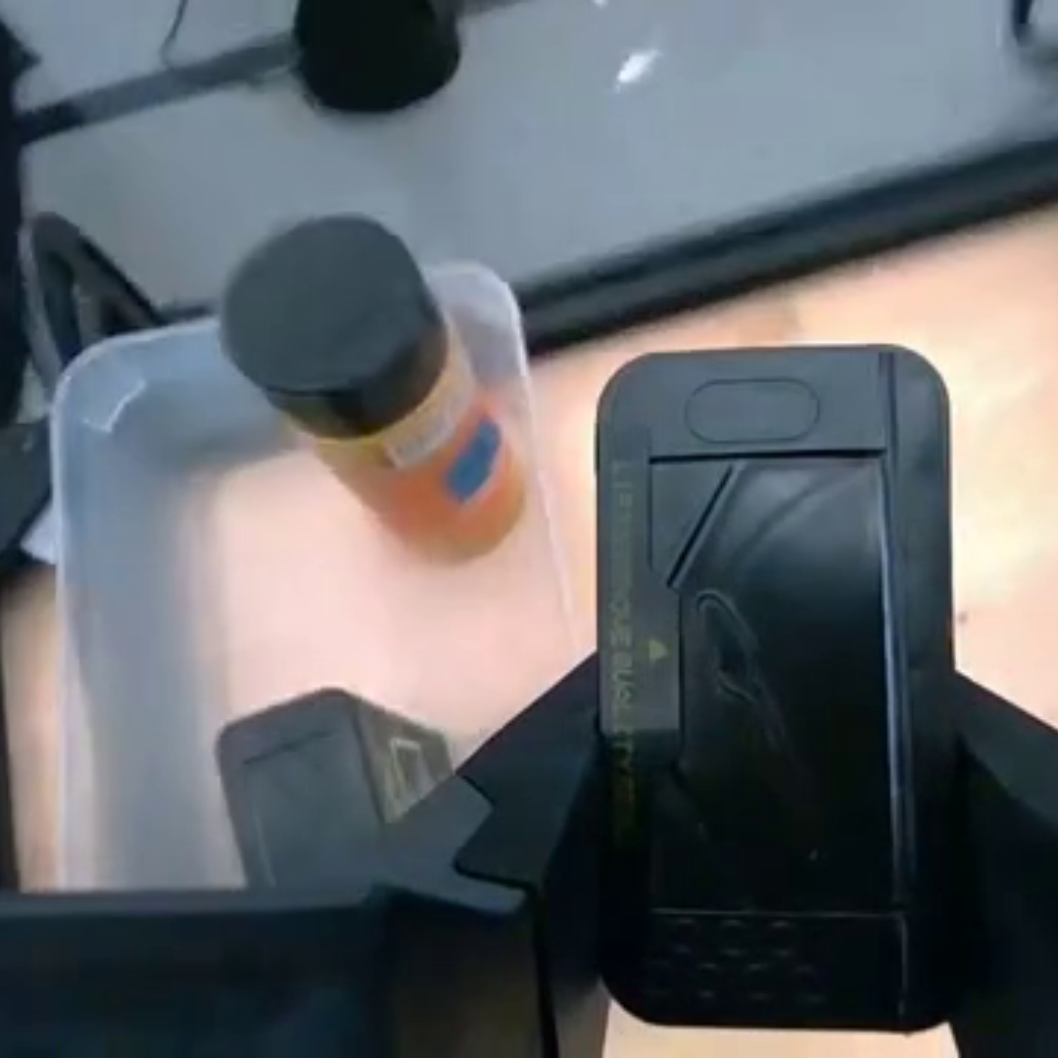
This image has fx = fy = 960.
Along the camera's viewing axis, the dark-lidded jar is 19.8cm out.
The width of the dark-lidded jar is 4.2cm.
